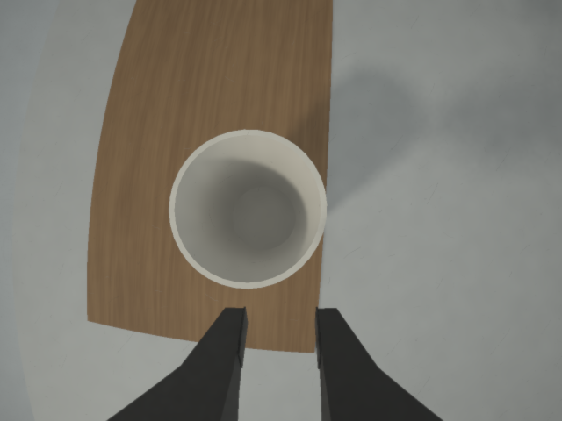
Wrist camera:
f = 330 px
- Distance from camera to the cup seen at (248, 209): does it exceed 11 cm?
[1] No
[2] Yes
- 2
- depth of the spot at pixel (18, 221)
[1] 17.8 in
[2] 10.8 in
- 2
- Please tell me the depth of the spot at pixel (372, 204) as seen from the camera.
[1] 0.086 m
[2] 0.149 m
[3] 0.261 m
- 3
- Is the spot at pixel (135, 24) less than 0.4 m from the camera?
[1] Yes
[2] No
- 1
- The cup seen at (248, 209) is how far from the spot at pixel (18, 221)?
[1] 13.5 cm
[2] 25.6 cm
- 2
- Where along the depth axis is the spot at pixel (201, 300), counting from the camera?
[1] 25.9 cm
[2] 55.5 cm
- 1
